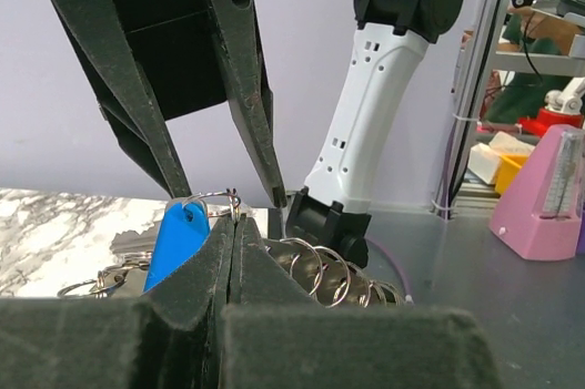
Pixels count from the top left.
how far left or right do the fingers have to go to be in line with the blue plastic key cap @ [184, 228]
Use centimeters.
Left 1.7 cm.
